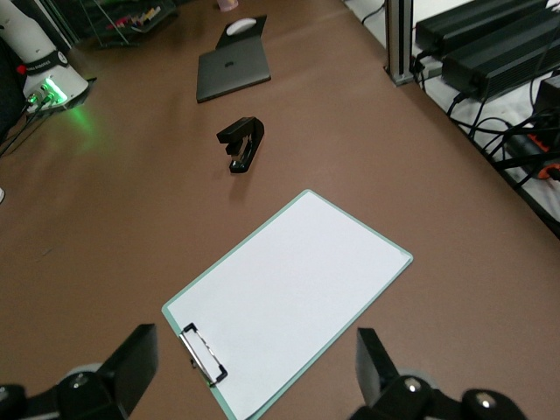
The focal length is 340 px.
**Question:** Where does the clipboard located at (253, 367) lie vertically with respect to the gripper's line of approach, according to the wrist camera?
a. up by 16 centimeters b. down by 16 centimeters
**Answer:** b.

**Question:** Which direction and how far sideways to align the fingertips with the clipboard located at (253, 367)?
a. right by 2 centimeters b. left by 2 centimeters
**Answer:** b.

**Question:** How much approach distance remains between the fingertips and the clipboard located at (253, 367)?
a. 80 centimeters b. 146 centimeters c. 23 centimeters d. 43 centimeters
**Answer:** c.

